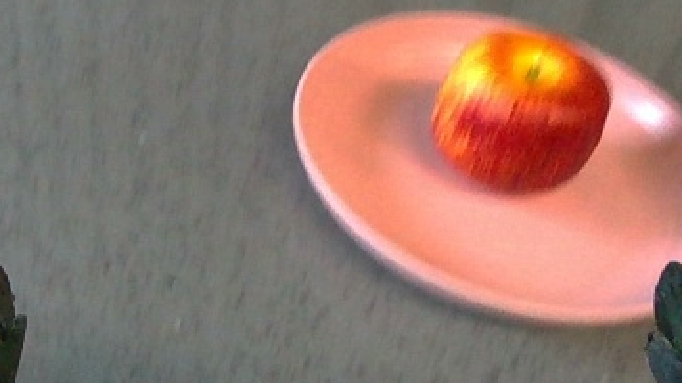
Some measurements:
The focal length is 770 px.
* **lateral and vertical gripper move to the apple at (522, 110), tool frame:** 9.9 cm to the right; 8.1 cm down
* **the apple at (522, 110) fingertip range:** 22.5 cm
